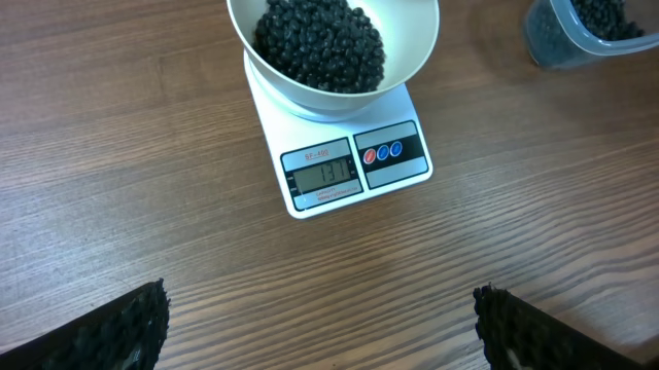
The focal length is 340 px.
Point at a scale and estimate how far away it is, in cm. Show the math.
Pixel: (348, 159)
Endpoints: (266, 138), (407, 95)
Apparent size = √((407 − 266)² + (138 − 95)²) = 147 px
Real size ≈ 14.9 cm
Distance from the camera = focal length × real size / apparent size = 340 × 14.9 / 147 = 34.5 cm
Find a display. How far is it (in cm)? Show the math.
Pixel: (327, 174)
Endpoints: (297, 183), (347, 168)
Apparent size = √((347 − 297)² + (183 − 168)²) = 52 px
Real size ≈ 5.0 cm
Distance from the camera = focal length × real size / apparent size = 340 × 5.0 / 52 = 32.7 cm
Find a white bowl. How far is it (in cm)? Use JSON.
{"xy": [404, 19], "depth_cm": 30.7}
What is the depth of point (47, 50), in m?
0.308
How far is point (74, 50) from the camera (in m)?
0.312
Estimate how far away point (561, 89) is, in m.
0.410
